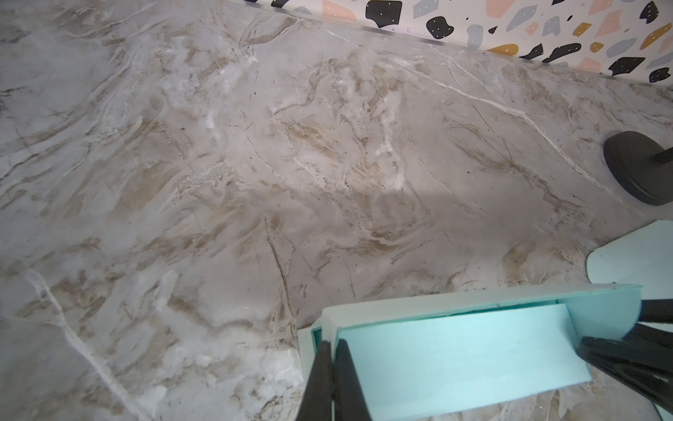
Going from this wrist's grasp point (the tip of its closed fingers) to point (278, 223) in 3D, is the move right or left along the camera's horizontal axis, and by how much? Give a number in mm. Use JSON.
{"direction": "left", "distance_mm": 51}

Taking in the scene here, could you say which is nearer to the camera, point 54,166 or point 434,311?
point 434,311

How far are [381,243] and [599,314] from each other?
15.2 cm

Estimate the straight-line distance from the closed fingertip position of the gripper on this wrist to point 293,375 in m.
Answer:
0.12

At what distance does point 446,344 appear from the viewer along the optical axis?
4.60 inches

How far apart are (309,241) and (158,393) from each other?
155 millimetres

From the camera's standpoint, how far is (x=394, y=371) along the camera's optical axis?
10.8 centimetres

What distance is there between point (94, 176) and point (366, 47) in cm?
35.1

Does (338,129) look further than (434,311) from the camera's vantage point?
Yes

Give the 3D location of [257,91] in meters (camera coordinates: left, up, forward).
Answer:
(0.087, 0.142, 0.277)

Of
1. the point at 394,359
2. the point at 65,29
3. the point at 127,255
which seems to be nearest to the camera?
the point at 394,359

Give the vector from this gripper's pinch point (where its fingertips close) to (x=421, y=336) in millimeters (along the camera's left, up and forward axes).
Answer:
(-44, -1, 21)

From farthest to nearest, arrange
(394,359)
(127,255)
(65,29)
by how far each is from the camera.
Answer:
(65,29) → (127,255) → (394,359)

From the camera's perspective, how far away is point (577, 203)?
1.037 ft

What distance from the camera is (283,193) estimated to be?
242 millimetres

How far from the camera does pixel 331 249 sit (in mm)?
232

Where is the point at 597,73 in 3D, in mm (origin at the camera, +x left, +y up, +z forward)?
(-527, 275, 472)

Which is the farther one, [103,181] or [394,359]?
[103,181]

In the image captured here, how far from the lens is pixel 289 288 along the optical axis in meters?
0.21

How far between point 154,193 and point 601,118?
646 millimetres

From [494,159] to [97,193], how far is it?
439 millimetres

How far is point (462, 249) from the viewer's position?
0.26 meters

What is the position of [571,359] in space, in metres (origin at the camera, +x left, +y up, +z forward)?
(-0.131, -0.070, 0.129)

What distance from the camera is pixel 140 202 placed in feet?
0.70

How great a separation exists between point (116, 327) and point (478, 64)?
1.776 ft

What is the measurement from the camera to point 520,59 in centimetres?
40.7

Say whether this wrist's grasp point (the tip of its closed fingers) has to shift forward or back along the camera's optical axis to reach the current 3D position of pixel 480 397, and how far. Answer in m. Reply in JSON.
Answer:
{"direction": "forward", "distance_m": 0.020}
